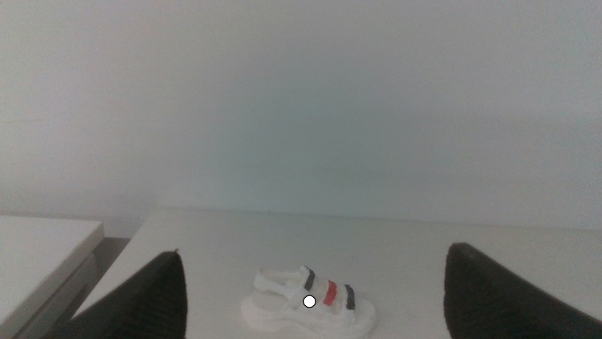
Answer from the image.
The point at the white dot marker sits 30.3 cm from the gripper's fingertips.
